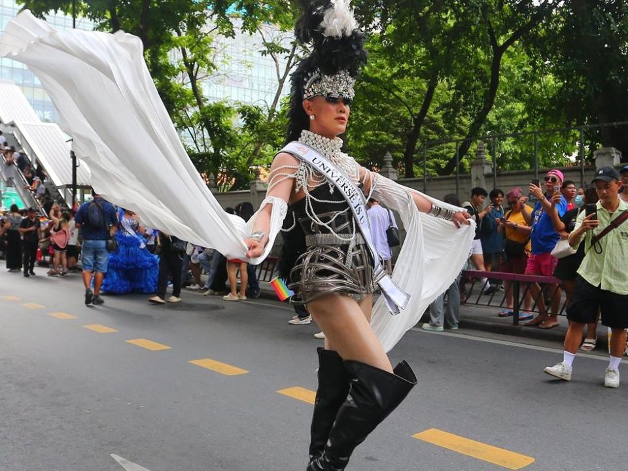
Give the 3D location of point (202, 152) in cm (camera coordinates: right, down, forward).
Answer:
(-433, -321, 2398)

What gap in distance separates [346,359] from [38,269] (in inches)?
687

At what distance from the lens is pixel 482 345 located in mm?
7258

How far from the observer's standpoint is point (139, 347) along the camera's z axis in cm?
681

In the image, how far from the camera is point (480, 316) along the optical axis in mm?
8773

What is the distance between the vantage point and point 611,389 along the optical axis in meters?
5.28

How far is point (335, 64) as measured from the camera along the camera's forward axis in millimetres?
2967

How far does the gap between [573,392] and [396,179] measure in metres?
11.4

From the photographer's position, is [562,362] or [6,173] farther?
[6,173]

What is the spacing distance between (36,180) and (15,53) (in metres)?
22.5

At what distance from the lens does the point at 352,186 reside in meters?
3.02

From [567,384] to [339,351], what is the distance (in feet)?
11.4

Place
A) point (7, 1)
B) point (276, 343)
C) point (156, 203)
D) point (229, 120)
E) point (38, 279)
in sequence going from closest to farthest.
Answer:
1. point (156, 203)
2. point (276, 343)
3. point (38, 279)
4. point (229, 120)
5. point (7, 1)

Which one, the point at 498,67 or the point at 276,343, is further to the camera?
the point at 498,67

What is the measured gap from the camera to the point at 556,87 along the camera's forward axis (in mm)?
18531

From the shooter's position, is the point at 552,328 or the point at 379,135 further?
the point at 379,135

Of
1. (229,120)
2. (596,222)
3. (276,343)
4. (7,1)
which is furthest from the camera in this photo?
(7,1)

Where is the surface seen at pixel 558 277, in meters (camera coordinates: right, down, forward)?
(2.73, 0.47, 6.89)

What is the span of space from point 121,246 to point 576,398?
347 inches

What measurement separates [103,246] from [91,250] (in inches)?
8.0

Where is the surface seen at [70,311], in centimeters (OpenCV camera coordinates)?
(-374, 117, 947)

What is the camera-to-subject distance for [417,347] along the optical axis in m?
7.02

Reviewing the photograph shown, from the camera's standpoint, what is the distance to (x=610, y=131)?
1392 centimetres
